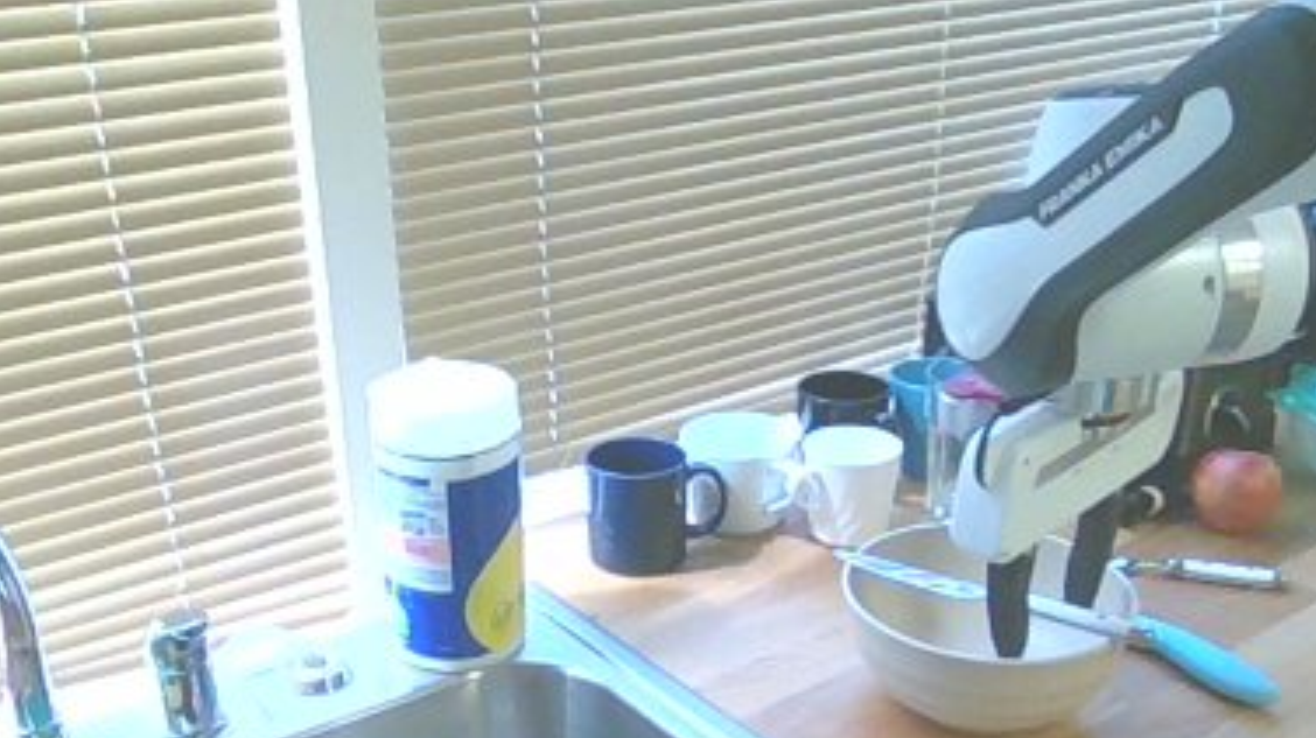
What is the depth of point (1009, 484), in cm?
77.2
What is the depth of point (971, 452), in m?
0.771
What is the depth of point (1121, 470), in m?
0.859
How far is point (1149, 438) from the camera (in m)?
0.871
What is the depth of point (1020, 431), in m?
0.779
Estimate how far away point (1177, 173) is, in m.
0.545
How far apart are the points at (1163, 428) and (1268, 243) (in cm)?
24.3
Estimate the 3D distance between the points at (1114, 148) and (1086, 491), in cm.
31.5
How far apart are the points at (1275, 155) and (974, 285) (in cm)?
16.8
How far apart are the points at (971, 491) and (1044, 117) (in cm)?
20.7
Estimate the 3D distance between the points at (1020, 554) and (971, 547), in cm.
4.5
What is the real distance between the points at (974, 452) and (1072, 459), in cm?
8.9
